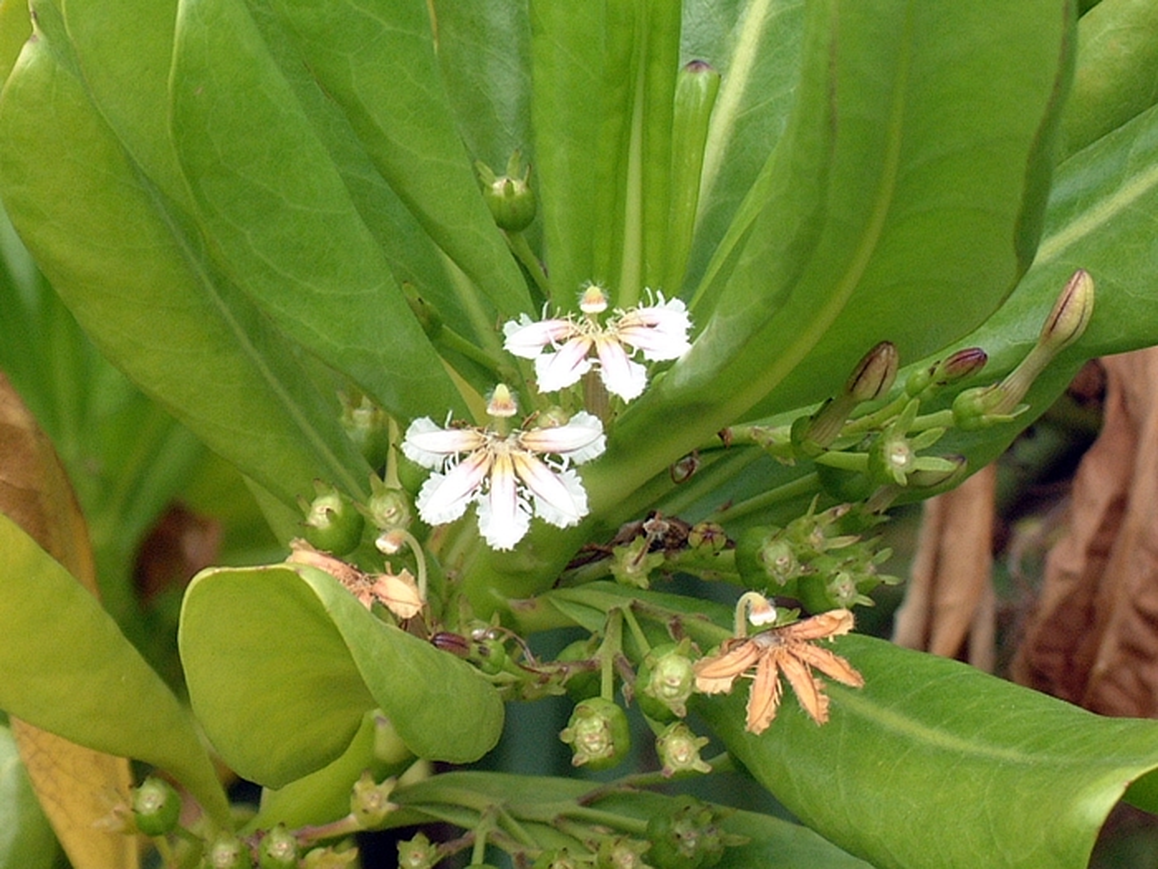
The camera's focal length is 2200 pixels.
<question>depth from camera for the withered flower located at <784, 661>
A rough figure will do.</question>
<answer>10 inches</answer>
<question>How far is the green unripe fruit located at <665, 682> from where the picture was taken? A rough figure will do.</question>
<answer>11 inches</answer>
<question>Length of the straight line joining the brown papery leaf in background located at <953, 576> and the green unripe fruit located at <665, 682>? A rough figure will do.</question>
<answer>5 inches</answer>
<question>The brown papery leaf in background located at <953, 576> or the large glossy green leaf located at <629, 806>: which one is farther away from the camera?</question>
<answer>the brown papery leaf in background</answer>
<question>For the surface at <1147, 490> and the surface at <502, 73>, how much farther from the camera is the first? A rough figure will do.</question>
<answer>3 inches</answer>
